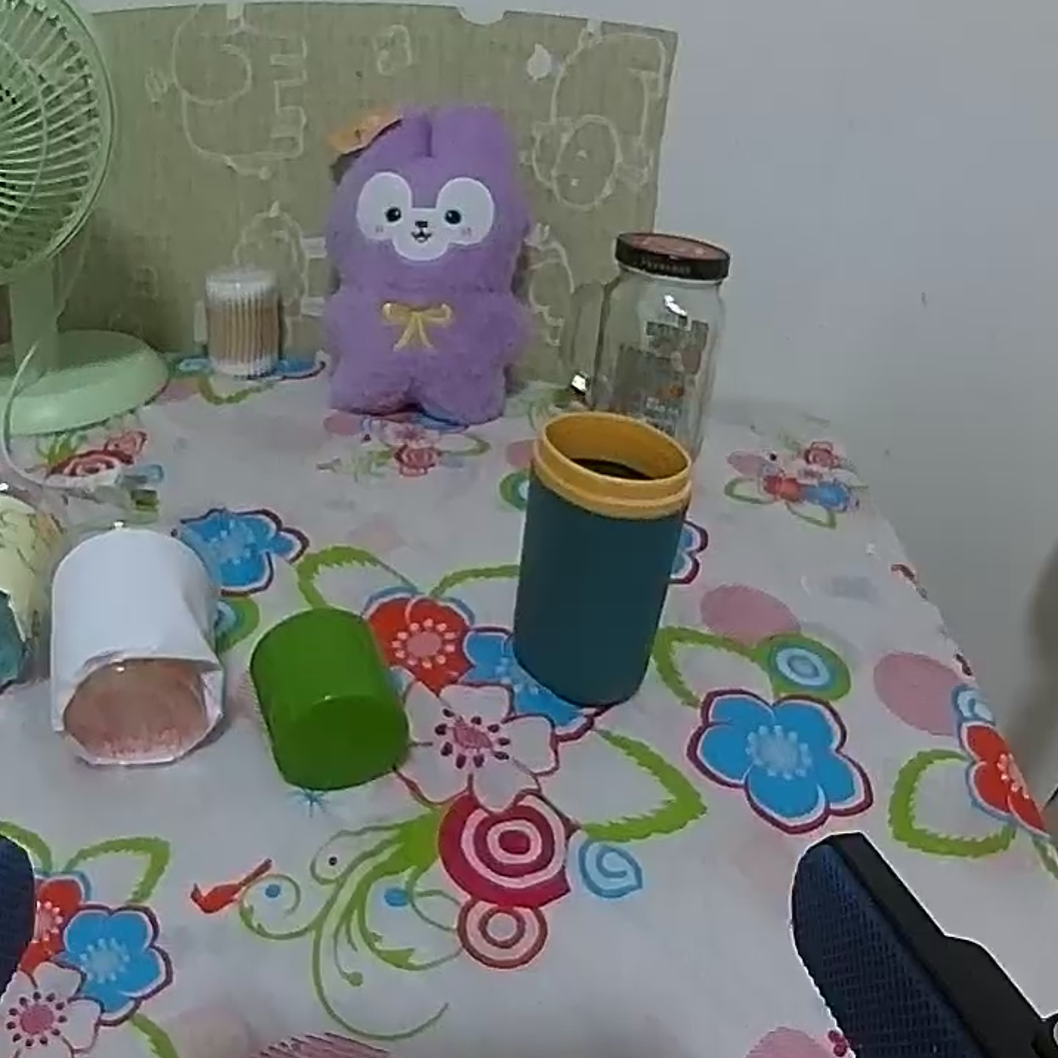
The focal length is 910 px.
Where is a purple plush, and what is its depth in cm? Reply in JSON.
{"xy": [423, 321], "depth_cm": 57.5}
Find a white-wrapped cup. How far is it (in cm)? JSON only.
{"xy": [127, 594], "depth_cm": 31.8}
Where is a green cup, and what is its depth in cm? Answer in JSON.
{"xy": [612, 482], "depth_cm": 31.9}
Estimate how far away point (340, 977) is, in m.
0.263
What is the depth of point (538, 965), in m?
0.268
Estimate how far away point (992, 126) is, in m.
0.533
